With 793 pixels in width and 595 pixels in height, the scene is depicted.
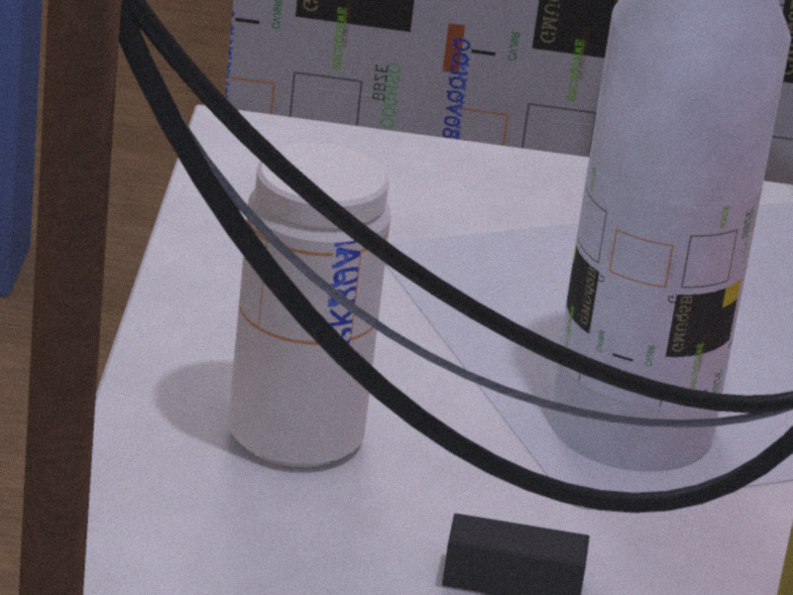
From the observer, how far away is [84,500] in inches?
40.76

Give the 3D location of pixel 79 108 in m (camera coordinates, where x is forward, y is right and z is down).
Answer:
(0.948, -0.108, -0.064)

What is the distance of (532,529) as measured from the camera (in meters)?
1.340

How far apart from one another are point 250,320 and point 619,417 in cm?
31.8

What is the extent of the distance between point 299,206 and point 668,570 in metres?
0.254

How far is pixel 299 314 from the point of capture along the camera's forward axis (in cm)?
103.1

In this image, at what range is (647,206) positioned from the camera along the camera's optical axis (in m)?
1.370

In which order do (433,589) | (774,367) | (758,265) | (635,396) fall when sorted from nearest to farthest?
(433,589), (635,396), (774,367), (758,265)

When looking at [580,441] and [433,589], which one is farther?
[580,441]

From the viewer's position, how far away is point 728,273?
1.397m

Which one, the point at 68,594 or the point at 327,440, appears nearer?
the point at 68,594

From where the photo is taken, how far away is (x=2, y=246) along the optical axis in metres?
3.025

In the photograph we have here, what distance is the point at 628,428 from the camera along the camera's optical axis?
1.431 metres

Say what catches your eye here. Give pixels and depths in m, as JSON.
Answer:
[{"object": "jar", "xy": [273, 351], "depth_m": 1.377}]

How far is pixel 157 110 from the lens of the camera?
96.9 centimetres

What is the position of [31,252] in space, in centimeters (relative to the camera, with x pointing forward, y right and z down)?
(315.1, -41.2, -5.1)

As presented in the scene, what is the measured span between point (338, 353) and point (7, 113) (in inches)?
76.85

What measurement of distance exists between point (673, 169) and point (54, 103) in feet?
1.567
